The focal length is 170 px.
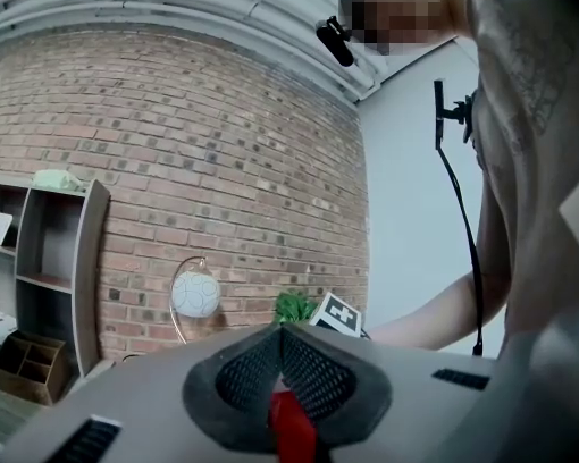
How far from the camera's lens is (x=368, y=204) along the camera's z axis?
1.22m

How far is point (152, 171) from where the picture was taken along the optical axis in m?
0.52

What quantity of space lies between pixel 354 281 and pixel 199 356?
3.614 feet

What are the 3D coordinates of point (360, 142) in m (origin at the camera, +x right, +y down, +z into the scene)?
(0.605, -0.752, 1.313)

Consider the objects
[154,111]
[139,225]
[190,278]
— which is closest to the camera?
[190,278]

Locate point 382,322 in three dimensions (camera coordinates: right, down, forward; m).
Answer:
(0.606, 0.584, 0.958)

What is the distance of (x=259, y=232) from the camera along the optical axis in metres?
0.73

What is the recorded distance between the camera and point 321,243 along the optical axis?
913mm

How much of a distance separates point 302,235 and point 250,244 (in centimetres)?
27.7

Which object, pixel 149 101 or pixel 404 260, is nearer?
pixel 149 101

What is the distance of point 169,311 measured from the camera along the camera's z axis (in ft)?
1.62

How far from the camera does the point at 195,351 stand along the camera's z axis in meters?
0.06

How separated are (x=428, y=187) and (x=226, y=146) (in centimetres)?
116.5

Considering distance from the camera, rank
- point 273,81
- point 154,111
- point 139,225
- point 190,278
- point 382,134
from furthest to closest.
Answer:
point 382,134 → point 273,81 → point 154,111 → point 139,225 → point 190,278

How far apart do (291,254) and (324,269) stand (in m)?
0.23

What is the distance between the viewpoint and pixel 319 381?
0.212 ft

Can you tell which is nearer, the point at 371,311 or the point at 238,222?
the point at 238,222

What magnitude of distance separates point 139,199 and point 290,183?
2.202ft

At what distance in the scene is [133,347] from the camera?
39.2 centimetres

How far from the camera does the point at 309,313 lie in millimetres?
641

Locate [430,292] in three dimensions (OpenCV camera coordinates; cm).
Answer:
(79.8, 33.1, 78.4)

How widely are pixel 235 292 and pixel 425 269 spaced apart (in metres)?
1.02

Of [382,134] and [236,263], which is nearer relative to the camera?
[236,263]
